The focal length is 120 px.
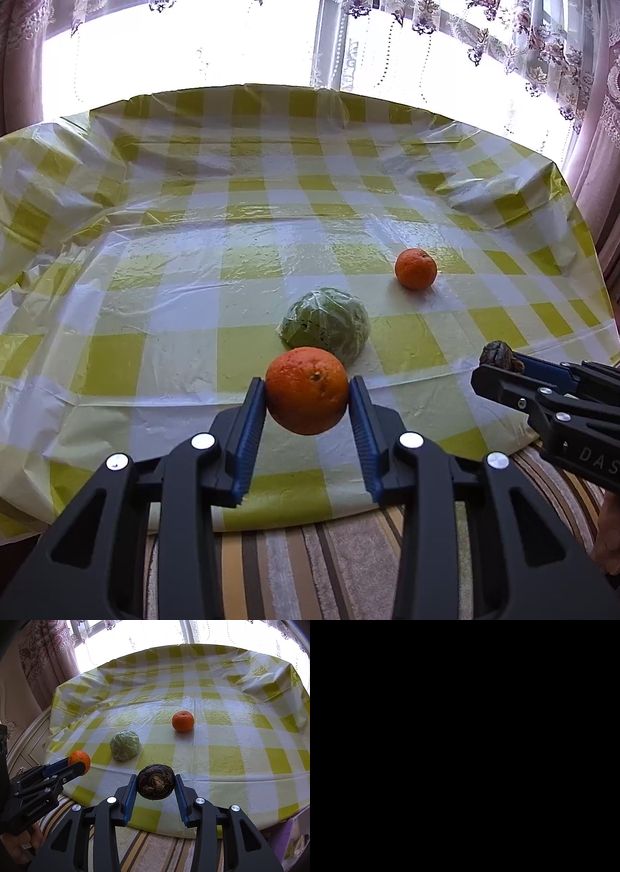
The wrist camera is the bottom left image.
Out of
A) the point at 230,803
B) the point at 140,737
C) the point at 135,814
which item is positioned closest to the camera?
the point at 230,803

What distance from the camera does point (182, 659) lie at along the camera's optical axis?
0.428 metres

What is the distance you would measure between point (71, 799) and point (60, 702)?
42.2 cm

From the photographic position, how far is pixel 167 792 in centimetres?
10.8

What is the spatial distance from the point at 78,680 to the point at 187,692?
0.490 meters

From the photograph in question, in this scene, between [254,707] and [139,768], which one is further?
[254,707]

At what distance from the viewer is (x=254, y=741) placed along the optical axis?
16.3 cm

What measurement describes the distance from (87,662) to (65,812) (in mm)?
784

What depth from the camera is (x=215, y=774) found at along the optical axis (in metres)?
0.149

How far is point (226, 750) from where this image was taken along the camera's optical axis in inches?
6.64

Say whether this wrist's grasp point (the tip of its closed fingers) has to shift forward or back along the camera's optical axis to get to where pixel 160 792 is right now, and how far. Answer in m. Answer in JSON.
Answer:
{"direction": "back", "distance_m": 0.025}

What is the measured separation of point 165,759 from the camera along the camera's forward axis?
18.6 cm

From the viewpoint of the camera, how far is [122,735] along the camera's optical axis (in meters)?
0.198

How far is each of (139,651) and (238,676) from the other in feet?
1.536

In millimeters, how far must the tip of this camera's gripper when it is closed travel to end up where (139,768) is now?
63

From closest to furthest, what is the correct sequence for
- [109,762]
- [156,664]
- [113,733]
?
[109,762] < [113,733] < [156,664]

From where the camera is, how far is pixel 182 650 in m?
0.404

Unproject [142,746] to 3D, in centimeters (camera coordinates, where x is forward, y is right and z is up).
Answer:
(21.7, -2.4, 0.4)

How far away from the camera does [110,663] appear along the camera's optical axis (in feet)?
1.646

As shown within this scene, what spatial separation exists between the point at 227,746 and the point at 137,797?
0.161 meters

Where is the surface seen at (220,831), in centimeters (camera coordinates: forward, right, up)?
(9.9, 7.5, -9.7)

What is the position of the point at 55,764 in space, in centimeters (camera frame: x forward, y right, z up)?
(13.2, -15.1, -2.4)

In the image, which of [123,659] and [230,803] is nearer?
[230,803]

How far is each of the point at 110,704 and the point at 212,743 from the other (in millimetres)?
381

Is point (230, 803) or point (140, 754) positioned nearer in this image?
point (230, 803)

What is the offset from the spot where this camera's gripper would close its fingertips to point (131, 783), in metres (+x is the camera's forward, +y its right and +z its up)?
(-0.027, -0.023, 0.006)

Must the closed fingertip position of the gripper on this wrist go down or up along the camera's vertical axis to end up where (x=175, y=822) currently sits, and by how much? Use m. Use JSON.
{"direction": "down", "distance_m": 0.050}
